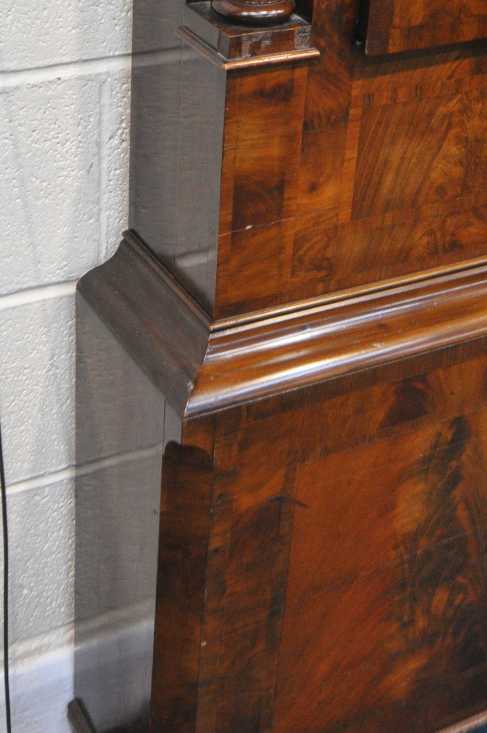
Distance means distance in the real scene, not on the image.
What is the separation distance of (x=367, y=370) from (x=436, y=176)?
0.19m

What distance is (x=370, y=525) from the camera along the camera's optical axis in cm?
136

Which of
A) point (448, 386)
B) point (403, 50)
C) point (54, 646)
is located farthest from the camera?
point (54, 646)

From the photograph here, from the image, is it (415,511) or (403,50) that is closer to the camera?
(403,50)

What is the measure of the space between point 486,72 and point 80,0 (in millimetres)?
377

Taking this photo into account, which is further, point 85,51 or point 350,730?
point 350,730

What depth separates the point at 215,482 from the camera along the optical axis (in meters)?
1.21

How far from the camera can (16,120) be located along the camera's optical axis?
1.22 m

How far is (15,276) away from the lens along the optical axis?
130cm

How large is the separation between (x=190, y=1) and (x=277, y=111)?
12cm

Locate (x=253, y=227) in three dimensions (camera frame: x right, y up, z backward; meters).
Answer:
(0.01, 0.12, -1.13)

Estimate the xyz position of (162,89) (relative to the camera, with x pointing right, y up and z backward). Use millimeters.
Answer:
(-72, 248, -1175)

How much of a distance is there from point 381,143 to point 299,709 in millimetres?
632

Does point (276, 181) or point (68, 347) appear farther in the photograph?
point (68, 347)

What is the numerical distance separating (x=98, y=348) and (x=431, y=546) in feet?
1.36

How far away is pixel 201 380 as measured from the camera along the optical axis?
115 cm

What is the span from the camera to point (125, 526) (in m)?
1.39

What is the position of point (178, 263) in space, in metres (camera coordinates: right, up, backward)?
(-0.06, 0.09, -1.22)

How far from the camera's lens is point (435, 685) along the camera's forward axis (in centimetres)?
157

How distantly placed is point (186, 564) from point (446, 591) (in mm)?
356

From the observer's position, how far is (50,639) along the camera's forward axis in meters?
1.58

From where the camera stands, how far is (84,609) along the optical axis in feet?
5.12

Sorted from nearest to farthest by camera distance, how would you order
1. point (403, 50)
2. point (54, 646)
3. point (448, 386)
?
1. point (403, 50)
2. point (448, 386)
3. point (54, 646)
